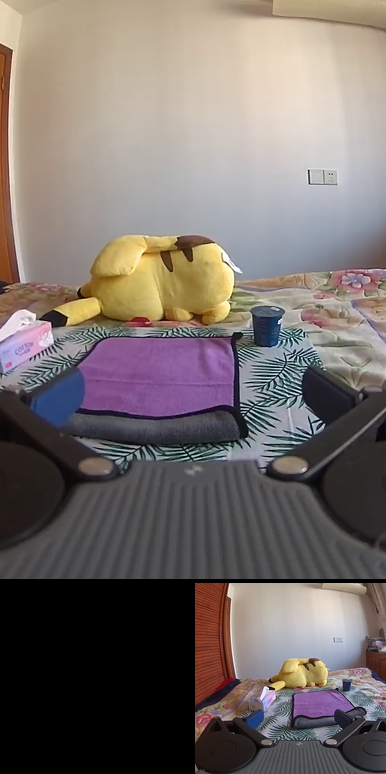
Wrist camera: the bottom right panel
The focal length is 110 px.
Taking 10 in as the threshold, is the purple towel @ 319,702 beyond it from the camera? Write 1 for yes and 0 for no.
1
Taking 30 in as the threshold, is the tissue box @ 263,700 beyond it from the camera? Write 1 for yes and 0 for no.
0
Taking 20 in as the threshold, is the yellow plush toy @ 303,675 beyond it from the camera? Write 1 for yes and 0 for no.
1
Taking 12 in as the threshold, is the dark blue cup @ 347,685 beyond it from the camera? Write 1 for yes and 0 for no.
1
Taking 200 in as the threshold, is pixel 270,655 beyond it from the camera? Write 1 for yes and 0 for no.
0
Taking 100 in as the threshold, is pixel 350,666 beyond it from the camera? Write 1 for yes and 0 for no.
0
